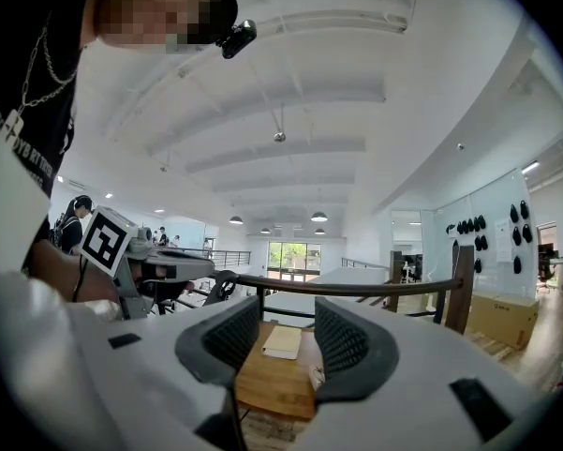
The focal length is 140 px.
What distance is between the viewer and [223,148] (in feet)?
11.027

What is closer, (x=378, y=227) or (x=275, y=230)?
(x=378, y=227)

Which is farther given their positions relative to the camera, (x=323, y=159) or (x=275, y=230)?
(x=275, y=230)

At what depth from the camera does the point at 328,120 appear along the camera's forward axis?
2386 mm

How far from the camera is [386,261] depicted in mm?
2748

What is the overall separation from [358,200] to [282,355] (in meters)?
4.192

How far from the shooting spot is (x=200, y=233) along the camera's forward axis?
5.385 meters

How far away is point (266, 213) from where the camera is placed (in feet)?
20.475

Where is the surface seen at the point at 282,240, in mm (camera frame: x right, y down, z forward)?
(38, 654, 6122)

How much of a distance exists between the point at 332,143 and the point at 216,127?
2.667 m

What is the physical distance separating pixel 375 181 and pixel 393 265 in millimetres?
1651

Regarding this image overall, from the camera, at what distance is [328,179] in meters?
4.365

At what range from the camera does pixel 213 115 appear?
90.69 inches

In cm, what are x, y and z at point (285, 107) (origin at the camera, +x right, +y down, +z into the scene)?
(4.9, -202.0, 201.6)

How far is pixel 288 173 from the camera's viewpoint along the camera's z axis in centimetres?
437.0

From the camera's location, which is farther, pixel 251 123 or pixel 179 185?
pixel 179 185

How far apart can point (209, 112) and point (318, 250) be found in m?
5.835

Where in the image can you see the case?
(317,374)
